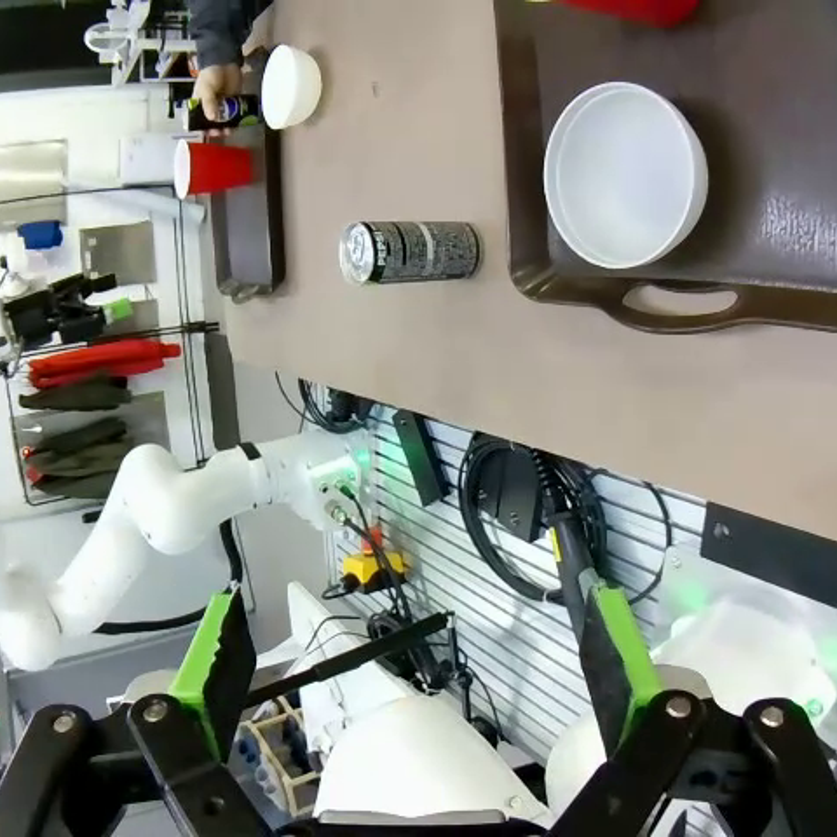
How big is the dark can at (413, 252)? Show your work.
Actual size ≈ 12.0 cm
Endpoints: (340, 252), (480, 252)
Size in pixels = 480 - 340 = 140 px
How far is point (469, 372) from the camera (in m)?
0.58
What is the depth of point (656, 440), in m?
0.42
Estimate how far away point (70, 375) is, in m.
3.56
